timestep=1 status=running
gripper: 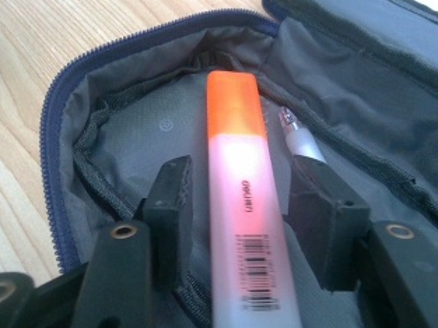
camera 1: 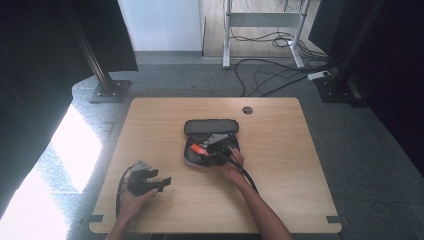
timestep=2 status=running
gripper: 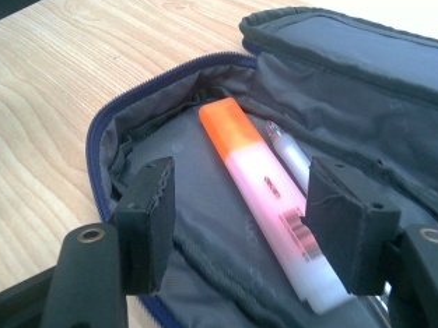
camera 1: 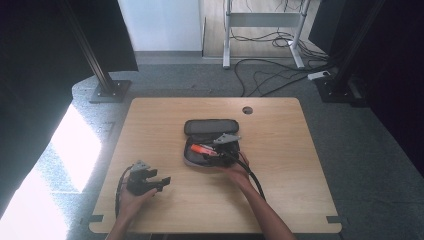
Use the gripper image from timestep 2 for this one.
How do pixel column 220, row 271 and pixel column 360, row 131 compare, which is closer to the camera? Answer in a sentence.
Looking at pixel column 220, row 271 and pixel column 360, row 131, the camera sits closer to pixel column 220, row 271.

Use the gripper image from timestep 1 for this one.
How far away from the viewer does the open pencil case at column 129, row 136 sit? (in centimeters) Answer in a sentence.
As far as I can tell, the open pencil case at column 129, row 136 is 13.5 cm from the camera.

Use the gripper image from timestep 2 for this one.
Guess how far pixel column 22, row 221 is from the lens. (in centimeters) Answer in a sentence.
Seen from the camera, pixel column 22, row 221 lies at a depth of 17.5 cm.

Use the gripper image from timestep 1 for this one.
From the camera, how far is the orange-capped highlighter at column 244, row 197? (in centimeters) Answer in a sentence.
The depth of the orange-capped highlighter at column 244, row 197 is 9.0 cm.

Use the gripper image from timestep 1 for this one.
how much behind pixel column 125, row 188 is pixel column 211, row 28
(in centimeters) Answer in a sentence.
The camera's distance to pixel column 211, row 28 is greater than its distance to pixel column 125, row 188 by 2.3 cm.

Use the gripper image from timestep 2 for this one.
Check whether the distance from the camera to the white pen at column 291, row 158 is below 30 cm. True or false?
True

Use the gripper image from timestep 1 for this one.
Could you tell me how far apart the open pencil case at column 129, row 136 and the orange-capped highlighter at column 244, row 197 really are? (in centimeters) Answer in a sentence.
The segment joining the open pencil case at column 129, row 136 and the orange-capped highlighter at column 244, row 197 has a length of 6.9 cm.

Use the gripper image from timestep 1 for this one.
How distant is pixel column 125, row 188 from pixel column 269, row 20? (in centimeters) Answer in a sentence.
Measured in 3D, the distance from pixel column 269, row 20 to pixel column 125, row 188 is 10.9 cm.

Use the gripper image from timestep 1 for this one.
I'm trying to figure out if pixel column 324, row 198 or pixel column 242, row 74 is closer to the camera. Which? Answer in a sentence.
Of pixel column 242, row 74 and pixel column 324, row 198, the one nearer the lens is pixel column 324, row 198.

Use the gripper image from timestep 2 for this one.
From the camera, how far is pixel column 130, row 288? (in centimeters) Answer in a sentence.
Seen from the camera, pixel column 130, row 288 lies at a depth of 7.4 cm.

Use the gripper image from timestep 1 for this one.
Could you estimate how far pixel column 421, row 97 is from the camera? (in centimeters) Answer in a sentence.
The camera sees pixel column 421, row 97 at a depth of 12.4 cm.

